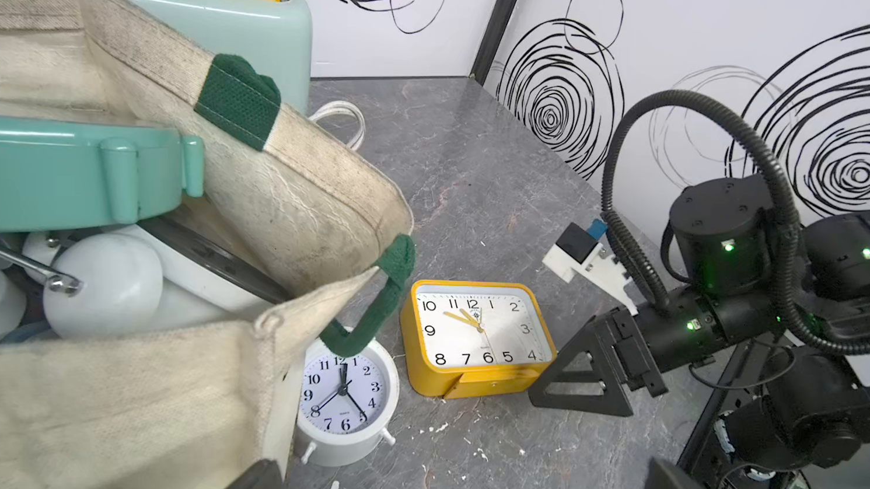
The yellow alarm clock at (474, 326) sits 16 in from the camera.
The gap from the gripper tips to the canvas bag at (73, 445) is around 4 in.
In this image, the yellow alarm clock at (474, 326) sits on the gripper's right.
Moving straight along its axis, the tool tip reaches the level of the white alarm clock at (349, 387) after 7 in.
Compared with the fingertips, the white alarm clock at (349, 387) sits off to the side by 4 in left.
